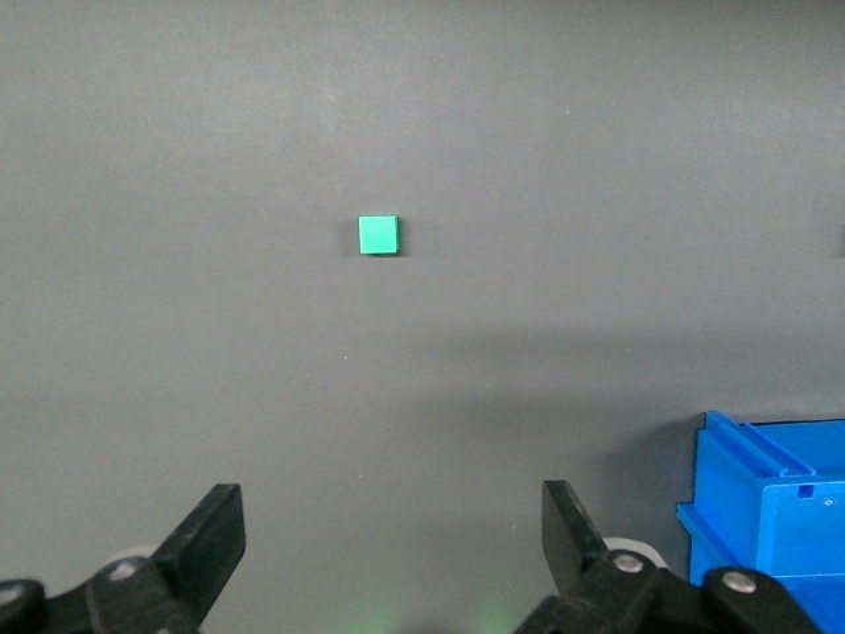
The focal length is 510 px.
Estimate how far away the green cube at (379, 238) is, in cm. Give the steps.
Actual size: about 3.7 cm
Edge pixels: (379, 215), (379, 254)
Size in pixels = 254 - 215 = 39 px
Distance = focal length * actual size / size in pixels = 510 * 3.7 / 39 = 48.4 cm
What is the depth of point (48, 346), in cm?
56.0
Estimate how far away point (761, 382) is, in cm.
56.1
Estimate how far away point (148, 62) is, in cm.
49.3
